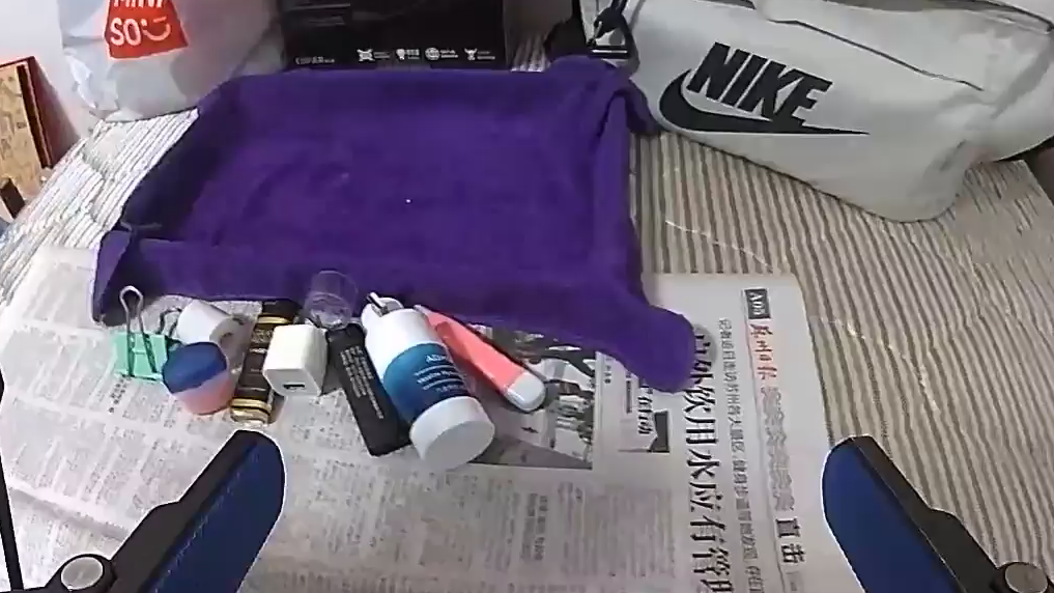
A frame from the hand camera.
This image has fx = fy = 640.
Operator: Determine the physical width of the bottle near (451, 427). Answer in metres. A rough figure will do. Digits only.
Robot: 0.03
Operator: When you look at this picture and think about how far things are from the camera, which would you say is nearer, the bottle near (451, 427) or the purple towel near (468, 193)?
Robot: bottle
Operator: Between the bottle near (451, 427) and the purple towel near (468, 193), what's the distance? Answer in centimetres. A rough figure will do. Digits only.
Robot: 19
